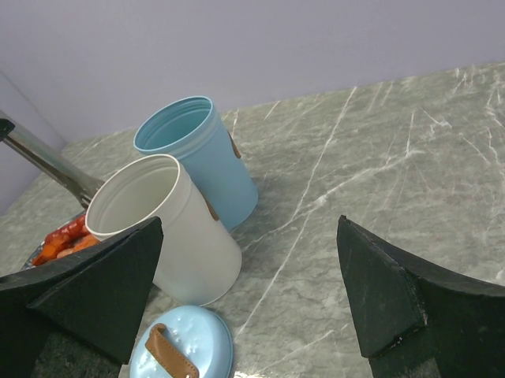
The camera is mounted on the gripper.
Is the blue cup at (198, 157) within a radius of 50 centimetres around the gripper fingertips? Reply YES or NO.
YES.

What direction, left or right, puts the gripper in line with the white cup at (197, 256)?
left

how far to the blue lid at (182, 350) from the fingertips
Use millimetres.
225

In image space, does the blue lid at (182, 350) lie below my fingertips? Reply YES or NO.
YES.

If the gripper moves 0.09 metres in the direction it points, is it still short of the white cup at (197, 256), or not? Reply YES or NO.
NO.

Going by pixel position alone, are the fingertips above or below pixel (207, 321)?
Above.

